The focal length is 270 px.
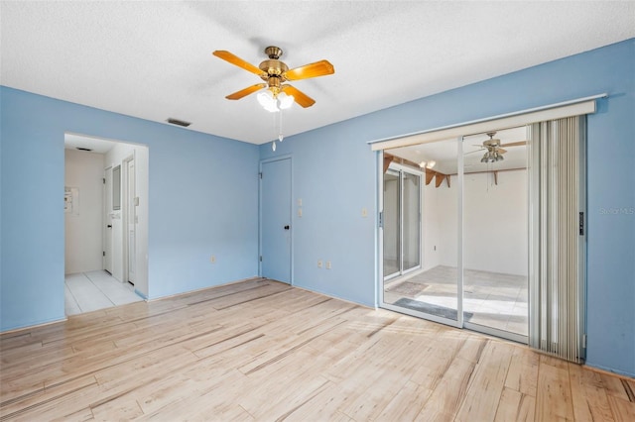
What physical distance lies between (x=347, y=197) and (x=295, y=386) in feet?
7.99

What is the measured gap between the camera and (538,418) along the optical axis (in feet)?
5.43

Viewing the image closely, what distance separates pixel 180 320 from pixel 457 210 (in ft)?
11.2

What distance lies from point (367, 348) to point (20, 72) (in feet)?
13.4

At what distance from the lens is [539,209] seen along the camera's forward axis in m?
2.43

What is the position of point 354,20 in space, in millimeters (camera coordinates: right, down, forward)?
(250, -1284, 1827)

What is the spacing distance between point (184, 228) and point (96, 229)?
296cm

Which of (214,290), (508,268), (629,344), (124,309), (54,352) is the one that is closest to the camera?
(629,344)

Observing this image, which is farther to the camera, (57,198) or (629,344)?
(57,198)

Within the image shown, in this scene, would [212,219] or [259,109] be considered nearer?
[259,109]

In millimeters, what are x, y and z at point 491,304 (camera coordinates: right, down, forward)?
(1975, 1063, 3082)

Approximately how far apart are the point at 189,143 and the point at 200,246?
1640mm

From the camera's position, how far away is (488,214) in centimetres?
293

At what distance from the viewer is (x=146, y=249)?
3.90m

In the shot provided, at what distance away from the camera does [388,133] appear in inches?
134

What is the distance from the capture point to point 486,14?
178 cm

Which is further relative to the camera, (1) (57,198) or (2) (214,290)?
(2) (214,290)

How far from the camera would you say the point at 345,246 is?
385 centimetres

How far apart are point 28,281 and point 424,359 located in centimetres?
409

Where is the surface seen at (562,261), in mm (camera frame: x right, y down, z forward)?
(2078, 426, 2309)

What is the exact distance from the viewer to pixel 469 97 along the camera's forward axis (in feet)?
9.12

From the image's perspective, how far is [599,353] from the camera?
2135 millimetres

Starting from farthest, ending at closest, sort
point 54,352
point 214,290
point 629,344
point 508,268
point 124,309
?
point 214,290 → point 124,309 → point 508,268 → point 54,352 → point 629,344
